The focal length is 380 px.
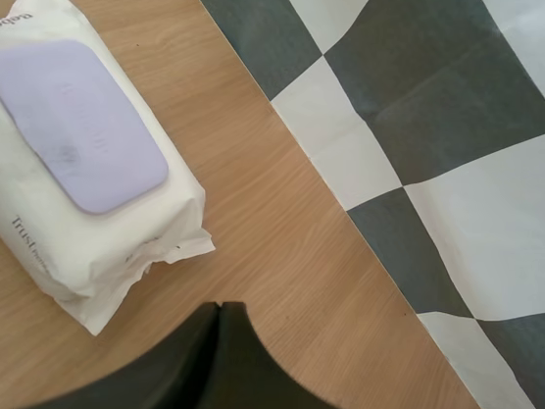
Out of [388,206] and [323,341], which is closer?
[323,341]

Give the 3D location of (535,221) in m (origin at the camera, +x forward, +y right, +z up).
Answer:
(0.297, 0.206, -0.013)

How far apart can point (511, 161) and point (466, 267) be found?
0.123m

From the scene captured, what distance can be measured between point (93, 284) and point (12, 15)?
205 mm

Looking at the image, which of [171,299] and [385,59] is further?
[385,59]

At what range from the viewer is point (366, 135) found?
1.255 feet

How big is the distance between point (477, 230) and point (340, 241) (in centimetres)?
14.0

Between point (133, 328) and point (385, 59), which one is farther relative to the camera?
point (385, 59)

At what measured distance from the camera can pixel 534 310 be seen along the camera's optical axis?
1.107 feet

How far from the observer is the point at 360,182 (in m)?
0.416

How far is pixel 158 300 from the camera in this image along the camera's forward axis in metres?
0.293

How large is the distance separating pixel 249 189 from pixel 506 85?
8.91 inches

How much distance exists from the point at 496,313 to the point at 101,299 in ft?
1.155

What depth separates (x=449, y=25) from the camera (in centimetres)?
26.2

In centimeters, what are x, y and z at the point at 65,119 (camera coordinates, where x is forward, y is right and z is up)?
(21.9, -12.1, 5.0)

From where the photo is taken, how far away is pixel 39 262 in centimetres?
20.9

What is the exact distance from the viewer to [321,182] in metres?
0.438

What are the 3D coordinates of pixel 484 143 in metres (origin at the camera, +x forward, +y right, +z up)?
(0.289, 0.161, 0.046)

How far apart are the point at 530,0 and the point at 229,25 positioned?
0.936 ft

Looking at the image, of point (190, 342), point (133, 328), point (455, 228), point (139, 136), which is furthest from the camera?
point (455, 228)

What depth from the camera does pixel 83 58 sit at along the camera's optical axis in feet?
0.789

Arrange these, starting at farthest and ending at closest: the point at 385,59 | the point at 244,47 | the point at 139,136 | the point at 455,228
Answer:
the point at 244,47 → the point at 455,228 → the point at 385,59 → the point at 139,136

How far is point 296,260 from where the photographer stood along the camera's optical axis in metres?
0.382
